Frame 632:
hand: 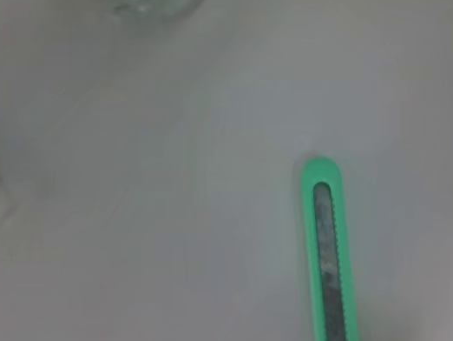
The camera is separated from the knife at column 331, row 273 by 19.8 cm.
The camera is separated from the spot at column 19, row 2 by 24.1 cm.
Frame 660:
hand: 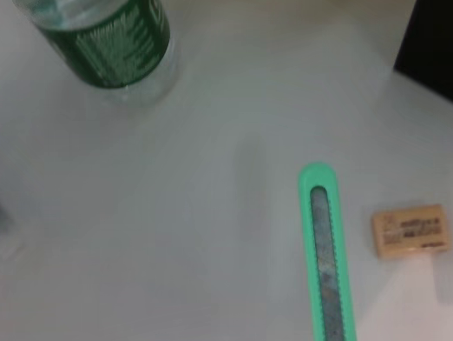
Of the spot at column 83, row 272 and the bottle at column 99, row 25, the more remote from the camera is the spot at column 83, row 272.
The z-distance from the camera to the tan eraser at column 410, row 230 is 25.4 cm.
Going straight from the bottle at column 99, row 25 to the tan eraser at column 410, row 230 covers 17.2 cm.
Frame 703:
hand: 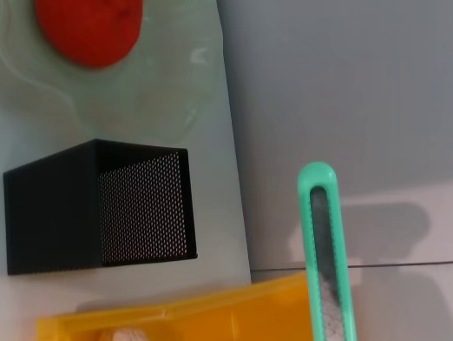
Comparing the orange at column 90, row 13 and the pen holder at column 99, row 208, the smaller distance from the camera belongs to the pen holder.
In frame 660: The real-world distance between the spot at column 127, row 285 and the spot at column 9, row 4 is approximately 20.0 cm.
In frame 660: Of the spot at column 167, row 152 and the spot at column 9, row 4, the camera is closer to the spot at column 167, row 152.
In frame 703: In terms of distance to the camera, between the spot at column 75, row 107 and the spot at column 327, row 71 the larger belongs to the spot at column 327, row 71.
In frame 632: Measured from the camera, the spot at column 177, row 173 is 21.5 cm away.
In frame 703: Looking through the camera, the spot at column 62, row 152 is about 31.2 cm away.
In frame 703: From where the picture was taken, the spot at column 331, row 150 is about 48.0 cm away.
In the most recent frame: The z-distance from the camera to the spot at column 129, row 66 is 44.9 cm.
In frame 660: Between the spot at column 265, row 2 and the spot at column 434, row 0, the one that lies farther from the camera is the spot at column 265, row 2.
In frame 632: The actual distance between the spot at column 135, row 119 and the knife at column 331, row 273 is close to 10.1 cm.
